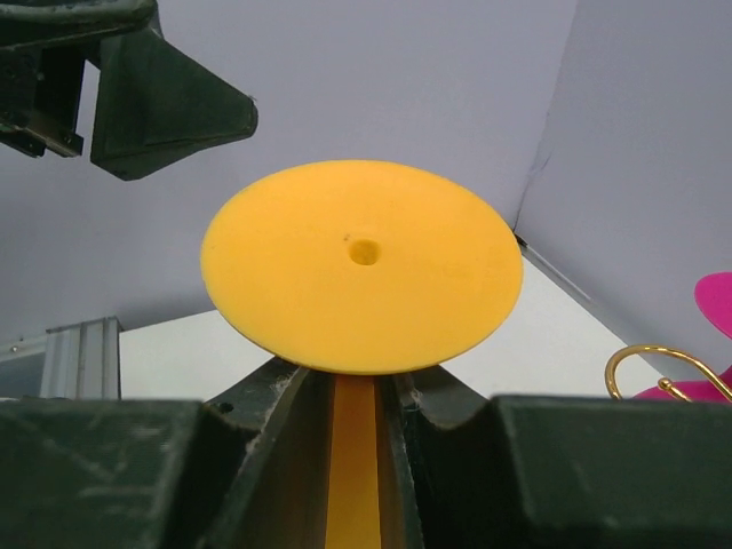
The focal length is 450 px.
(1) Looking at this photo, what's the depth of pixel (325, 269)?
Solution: 0.091 m.
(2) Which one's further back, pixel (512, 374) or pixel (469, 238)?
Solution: Pixel (512, 374).
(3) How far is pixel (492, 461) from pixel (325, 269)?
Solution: 0.058 m.
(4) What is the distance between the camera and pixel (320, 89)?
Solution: 0.586 m.
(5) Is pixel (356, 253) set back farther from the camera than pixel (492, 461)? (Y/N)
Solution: Y.
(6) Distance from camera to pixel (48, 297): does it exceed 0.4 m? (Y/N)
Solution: Y.
